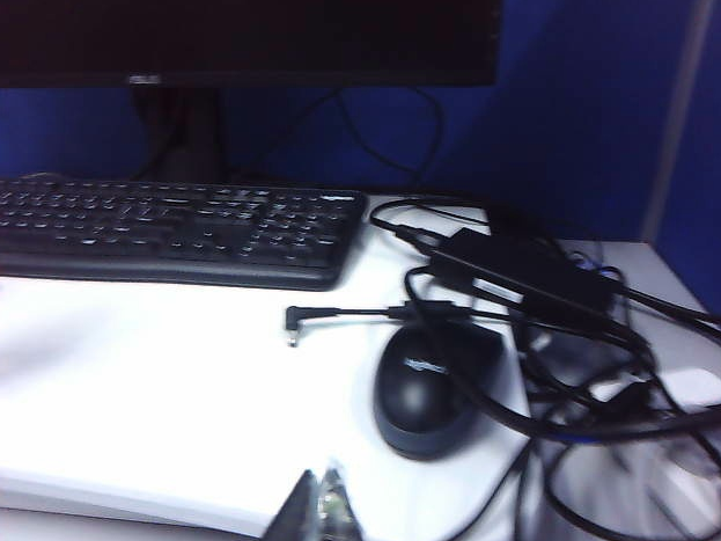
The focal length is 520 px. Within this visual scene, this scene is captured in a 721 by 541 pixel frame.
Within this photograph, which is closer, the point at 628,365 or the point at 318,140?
the point at 628,365

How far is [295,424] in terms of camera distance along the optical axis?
278 mm

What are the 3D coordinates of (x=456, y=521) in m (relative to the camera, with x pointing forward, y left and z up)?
(0.224, -0.041, -0.107)

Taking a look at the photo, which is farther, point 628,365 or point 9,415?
point 628,365

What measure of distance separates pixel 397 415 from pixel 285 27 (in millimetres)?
340

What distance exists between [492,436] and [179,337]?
0.686 feet

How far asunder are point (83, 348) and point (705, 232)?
0.543 m

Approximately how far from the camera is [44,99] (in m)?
0.643

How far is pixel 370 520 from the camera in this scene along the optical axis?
0.226 metres

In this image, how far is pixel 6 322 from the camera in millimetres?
375

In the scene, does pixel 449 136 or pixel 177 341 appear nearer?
pixel 177 341

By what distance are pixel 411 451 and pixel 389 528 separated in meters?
0.037

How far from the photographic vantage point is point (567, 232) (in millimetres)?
635

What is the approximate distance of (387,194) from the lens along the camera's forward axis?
62.4cm

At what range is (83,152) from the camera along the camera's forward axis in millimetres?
667

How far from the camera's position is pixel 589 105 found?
569 millimetres

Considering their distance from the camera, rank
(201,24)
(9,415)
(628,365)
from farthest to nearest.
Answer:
1. (201,24)
2. (628,365)
3. (9,415)

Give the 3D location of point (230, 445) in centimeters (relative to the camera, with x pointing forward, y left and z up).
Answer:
(26.6, 6.5, -8.8)

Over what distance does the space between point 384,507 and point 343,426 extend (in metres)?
0.054

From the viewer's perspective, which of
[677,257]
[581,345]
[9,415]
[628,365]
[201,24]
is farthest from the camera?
[677,257]

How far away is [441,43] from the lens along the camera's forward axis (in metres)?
0.431

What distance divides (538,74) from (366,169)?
8.47 inches

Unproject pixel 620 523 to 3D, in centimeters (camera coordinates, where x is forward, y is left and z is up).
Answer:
(28.4, -14.1, -13.7)
